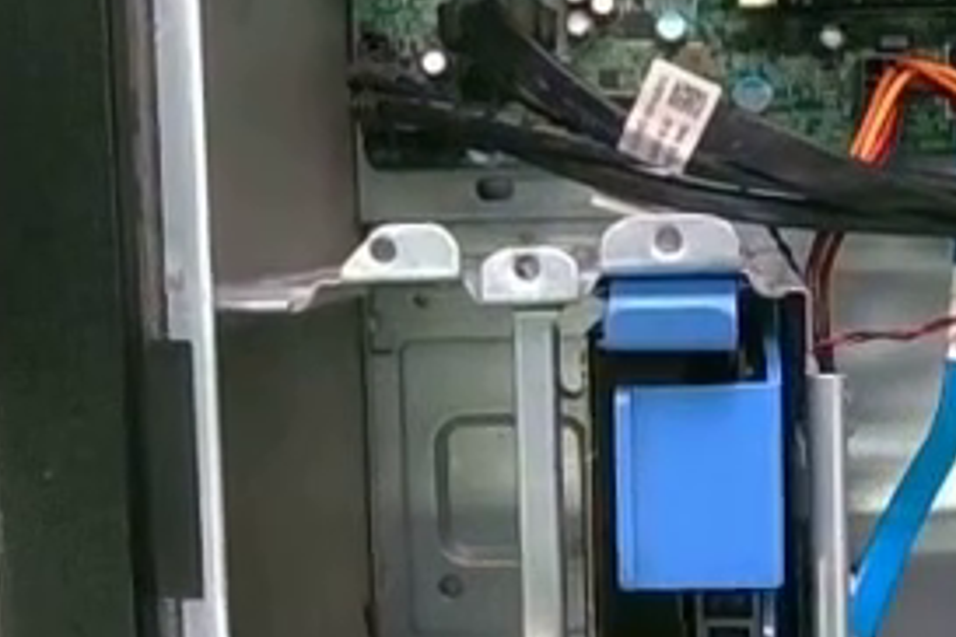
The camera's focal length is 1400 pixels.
Which edge of the photo, right or left, is the blue bracket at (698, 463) nearer to?

right

If you stood in front of the camera facing into its lens, which hand would be on the side of the blue bracket: right or left?

left

